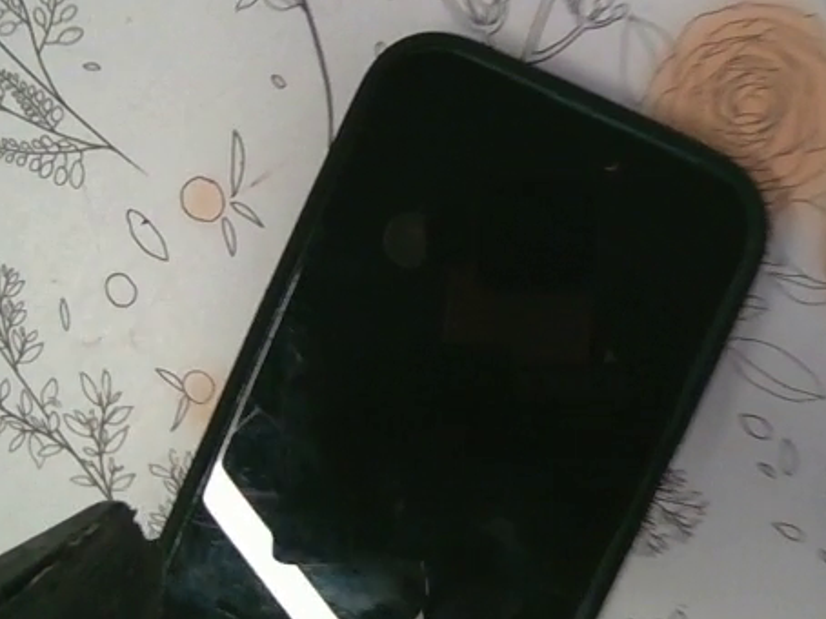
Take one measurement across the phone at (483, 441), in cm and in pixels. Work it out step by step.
True size ≈ 7.6 cm
Opposite edges: (248, 337), (643, 512)
Size in pixels = sqrt((643 - 248)^2 + (512 - 337)^2) = 432 px
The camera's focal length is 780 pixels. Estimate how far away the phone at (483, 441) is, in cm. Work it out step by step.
Distance from the camera = focal length * true size / size in pixels = 780 * 7.6 / 432 = 13.7 cm
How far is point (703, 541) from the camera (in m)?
0.148
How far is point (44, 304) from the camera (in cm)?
14.4
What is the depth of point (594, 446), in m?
0.137
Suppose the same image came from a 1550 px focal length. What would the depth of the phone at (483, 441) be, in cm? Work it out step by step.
Distance from the camera = focal length * true size / size in pixels = 1550 * 7.6 / 432 = 27.3 cm
